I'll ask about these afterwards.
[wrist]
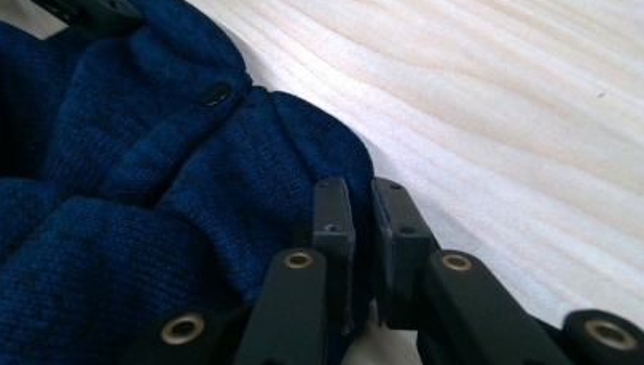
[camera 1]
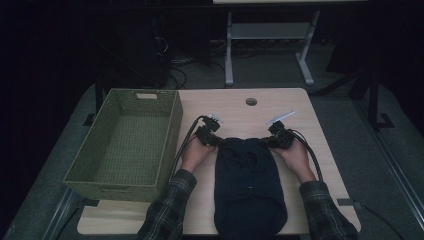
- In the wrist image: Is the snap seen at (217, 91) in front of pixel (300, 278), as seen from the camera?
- No.
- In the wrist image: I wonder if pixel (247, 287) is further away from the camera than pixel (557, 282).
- No.
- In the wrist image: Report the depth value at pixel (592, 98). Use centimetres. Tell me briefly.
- The range from the camera to pixel (592, 98) is 12.2 centimetres.
